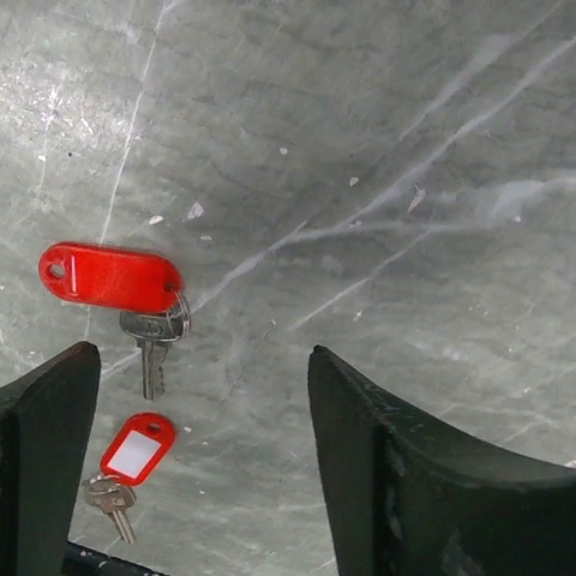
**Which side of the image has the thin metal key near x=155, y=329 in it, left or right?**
left

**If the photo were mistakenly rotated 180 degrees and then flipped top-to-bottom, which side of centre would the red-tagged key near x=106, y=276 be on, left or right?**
right

